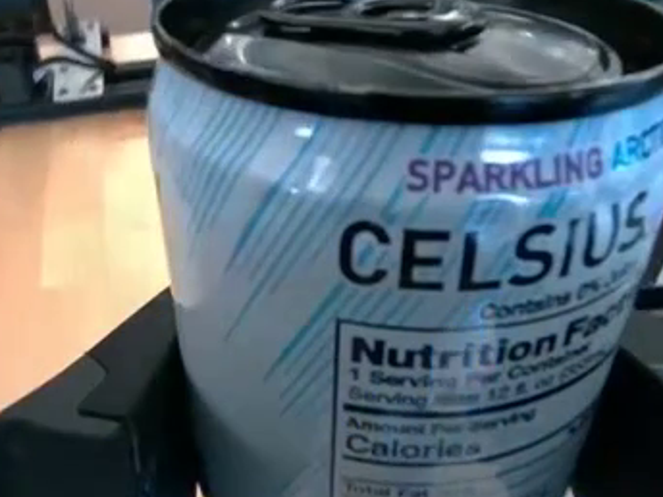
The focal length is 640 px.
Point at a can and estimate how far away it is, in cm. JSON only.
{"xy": [415, 110], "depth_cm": 5.4}
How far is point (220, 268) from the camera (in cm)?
6.5
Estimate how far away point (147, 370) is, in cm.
7.2
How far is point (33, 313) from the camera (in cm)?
44.4
